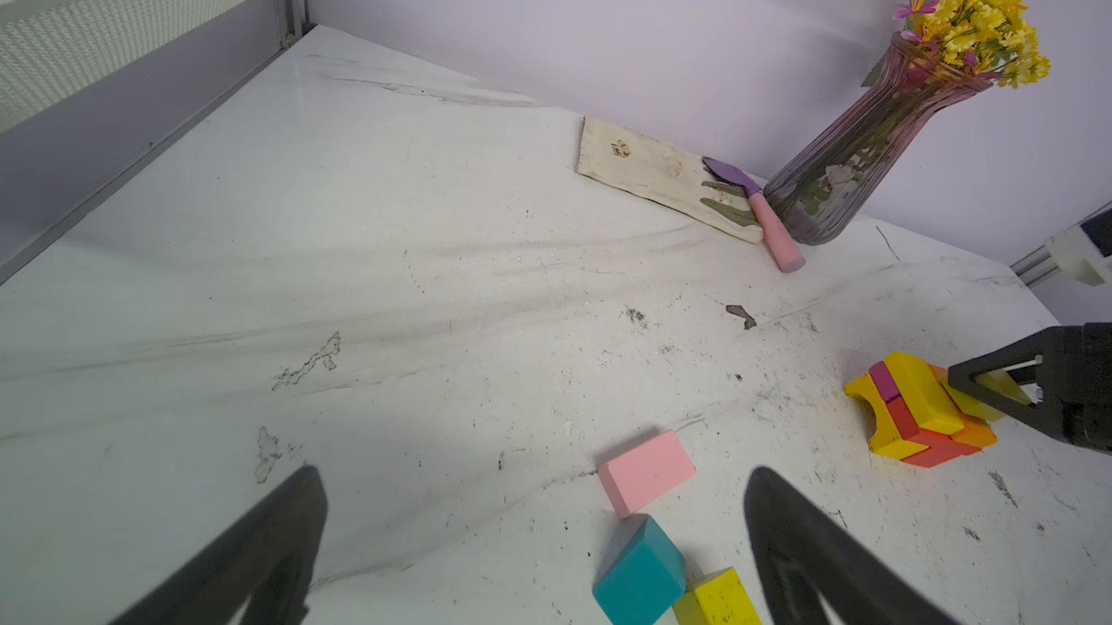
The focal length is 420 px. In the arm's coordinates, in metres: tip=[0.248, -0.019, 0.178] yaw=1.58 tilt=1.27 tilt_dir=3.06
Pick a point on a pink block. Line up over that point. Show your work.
Pink block: at (655, 467)
Going straight down, the gripper lands at: (440, 611)
Offset right in the image ≈ 0.126 m
Offset up in the image ≈ 0.070 m
Image right, in the arm's axes = (cos(yaw), sin(yaw)) = (cos(1.58), sin(1.58)) = (-0.009, 1.000)
Image up, in the arm's axes = (-sin(yaw), cos(yaw)) = (-1.000, -0.009)
Move = offset right × image right + offset up × image up = 0.126 × (-0.009, 1.000) + 0.070 × (-1.000, -0.009) = (-0.071, 0.125) m
Goal = tip + move = (0.248, -0.019) + (-0.071, 0.125) = (0.177, 0.106) m
Length of the move = √((-0.071)² + 0.125²) = 0.144 m
Lined up already (within 0.02 m)? 0.144 ≥ 0.02, so no
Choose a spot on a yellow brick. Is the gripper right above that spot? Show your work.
Yellow brick: at (927, 400)
Going straight down, the gripper lands at: (440, 611)
Offset right in the image ≈ 0.349 m
Offset up in the image ≈ 0.121 m
Image right, in the arm's axes = (cos(yaw), sin(yaw)) = (cos(1.58), sin(1.58)) = (-0.009, 1.000)
Image up, in the arm's axes = (-sin(yaw), cos(yaw)) = (-1.000, -0.009)
Move = offset right × image right + offset up × image up = 0.349 × (-0.009, 1.000) + 0.121 × (-1.000, -0.009) = (-0.124, 0.348) m
Goal = tip + move = (0.248, -0.019) + (-0.124, 0.348) = (0.124, 0.329) m
Length of the move = √((-0.124)² + 0.348²) = 0.369 m
Lined up (within 0.02 m)? 0.369 ≥ 0.02, so no
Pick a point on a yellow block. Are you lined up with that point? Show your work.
Yellow block: at (713, 606)
Going straight down, the gripper lands at: (440, 611)
Offset right in the image ≈ 0.136 m
Offset up in the image ≈ 0.002 m
Image right, in the arm's axes = (cos(yaw), sin(yaw)) = (cos(1.58), sin(1.58)) = (-0.009, 1.000)
Image up, in the arm's axes = (-sin(yaw), cos(yaw)) = (-1.000, -0.009)
Move = offset right × image right + offset up × image up = 0.136 × (-0.009, 1.000) + 0.002 × (-1.000, -0.009) = (-0.003, 0.136) m
Goal = tip + move = (0.248, -0.019) + (-0.003, 0.136) = (0.245, 0.117) m
Length of the move = √((-0.003)² + 0.136²) = 0.136 m
Lined up (within 0.02 m)? 0.136 ≥ 0.02, so no
